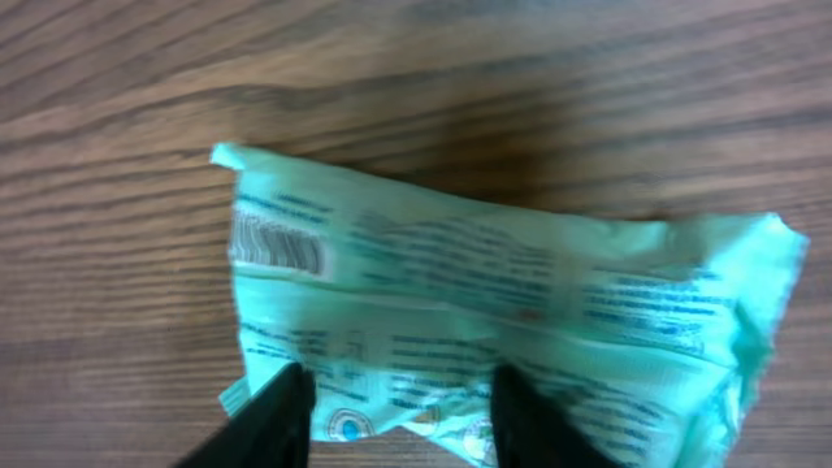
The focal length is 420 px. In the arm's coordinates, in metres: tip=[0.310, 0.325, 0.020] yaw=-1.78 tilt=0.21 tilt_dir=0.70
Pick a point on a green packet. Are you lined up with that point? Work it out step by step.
Green packet: pixel (411, 285)
Going straight down, the gripper lands at: (416, 366)
Offset right in the image: about -0.004 m
Offset up in the image: about 0.018 m
Image right, in the arm's axes = (cos(yaw), sin(yaw)) = (cos(-1.78), sin(-1.78)) = (-0.208, -0.978)
Image up, in the arm's axes = (-sin(yaw), cos(yaw)) = (0.978, -0.208)
Move = offset right * image right + offset up * image up = -0.004 * (-0.208, -0.978) + 0.018 * (0.978, -0.208) = (0.018, 0.000) m
New position = tip + move = (0.310, 0.325) + (0.018, 0.000) = (0.328, 0.325) m
Length of the move = sqrt(0.018^2 + 0.000^2) = 0.018 m
Lined up (within 0.02 m)? 0.018 < 0.02, so yes
